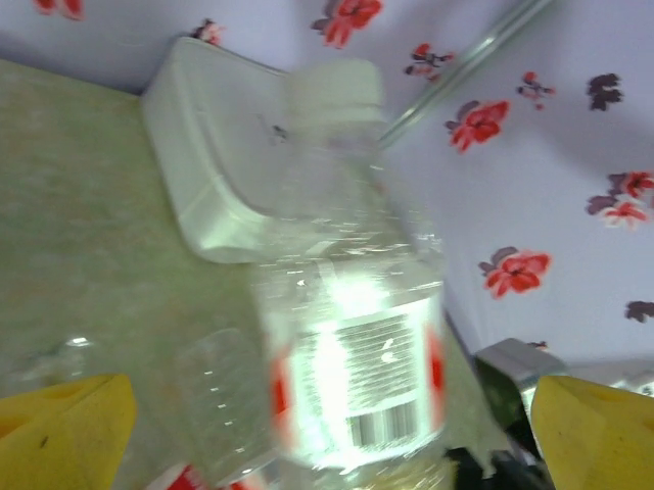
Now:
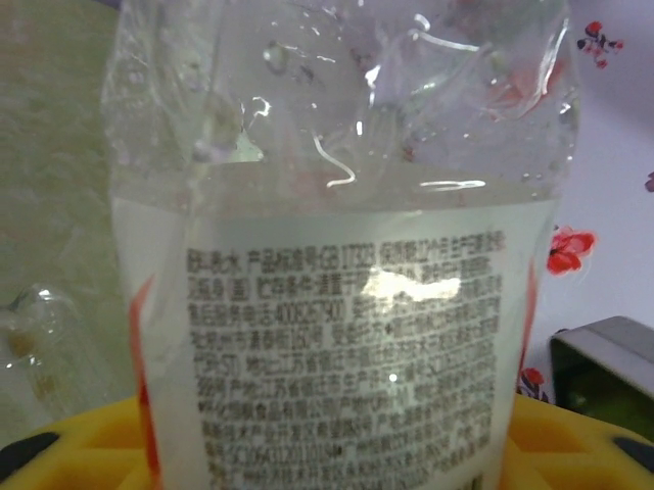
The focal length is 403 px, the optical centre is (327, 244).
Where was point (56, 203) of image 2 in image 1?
[76, 263]
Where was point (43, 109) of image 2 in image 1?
[60, 184]
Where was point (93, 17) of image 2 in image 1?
[95, 99]
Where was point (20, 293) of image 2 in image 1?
[56, 343]
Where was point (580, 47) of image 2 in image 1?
[519, 89]
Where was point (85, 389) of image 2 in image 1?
hidden
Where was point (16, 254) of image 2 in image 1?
[47, 309]
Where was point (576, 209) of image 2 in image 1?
[531, 229]
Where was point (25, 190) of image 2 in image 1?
[50, 254]
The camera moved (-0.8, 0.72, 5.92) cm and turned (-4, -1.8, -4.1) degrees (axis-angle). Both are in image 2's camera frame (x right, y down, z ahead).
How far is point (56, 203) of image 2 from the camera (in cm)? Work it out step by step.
Match in image 1: (76, 263)
Lens distortion: small
With the camera's turn undone = (76, 263) rotated by (4, 1.8, 4.1) degrees = (93, 218)
Shift in x = 93 - 56 = 37 px
Pixels from centre = 93 - 327 = -234 px
Depth = (focal length · move right - pixels from centre · move ahead) / shift = (403 · (-0.8) - (-234) · 5.92) / 37 = (-322.4 - (-1385.28)) / 37 = 1062.88 / 37 = 28.7 cm
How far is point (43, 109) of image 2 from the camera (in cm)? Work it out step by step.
Match in image 1: (60, 184)
Lens distortion: small
With the camera's turn undone = (60, 184) rotated by (4, 1.8, 4.1) degrees = (80, 138)
Shift in x = 80 - 43 = 37 px
Pixels from centre = 80 - 327 = -247 px
Depth = (focal length · move right - pixels from centre · move ahead) / shift = (403 · (-0.8) - (-247) · 5.92) / 37 = (-322.4 - (-1462.24)) / 37 = 1139.84 / 37 = 30.8 cm
